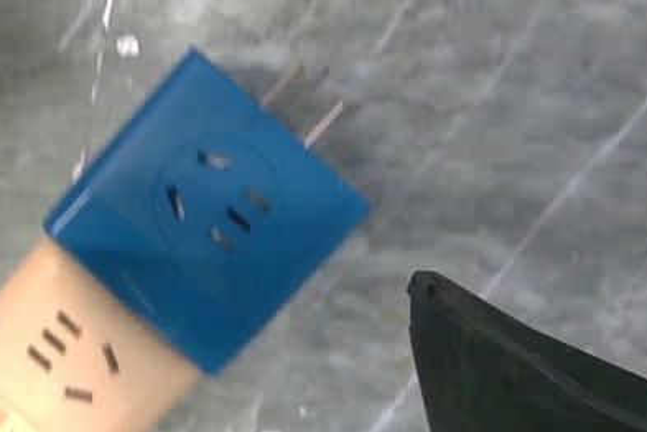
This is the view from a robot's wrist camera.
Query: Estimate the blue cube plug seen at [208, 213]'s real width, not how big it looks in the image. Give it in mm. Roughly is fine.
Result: 58
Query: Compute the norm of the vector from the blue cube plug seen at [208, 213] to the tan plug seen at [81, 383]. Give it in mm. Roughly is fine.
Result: 60
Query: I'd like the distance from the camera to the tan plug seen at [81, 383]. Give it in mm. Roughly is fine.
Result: 191
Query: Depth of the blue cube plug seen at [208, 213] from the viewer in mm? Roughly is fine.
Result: 173
